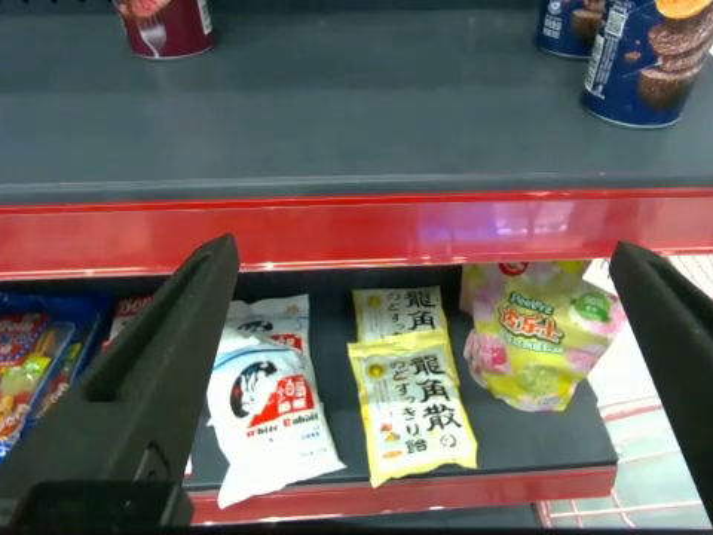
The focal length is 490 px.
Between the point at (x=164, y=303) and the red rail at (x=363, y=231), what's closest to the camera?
Out of the point at (x=164, y=303) and the red rail at (x=363, y=231), closest to the camera is the point at (x=164, y=303).
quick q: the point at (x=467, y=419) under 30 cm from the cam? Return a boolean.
false
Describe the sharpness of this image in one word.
Soft
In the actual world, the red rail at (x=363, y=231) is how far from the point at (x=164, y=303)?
The estimated distance from the point at (x=164, y=303) to the red rail at (x=363, y=231) is 16.3 cm.
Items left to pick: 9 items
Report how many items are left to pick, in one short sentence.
There are 9 items left to pick.
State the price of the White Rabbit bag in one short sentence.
I can't tell its price, as no price is visible in the photo.
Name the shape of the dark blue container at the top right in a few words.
A cylinder, like a can
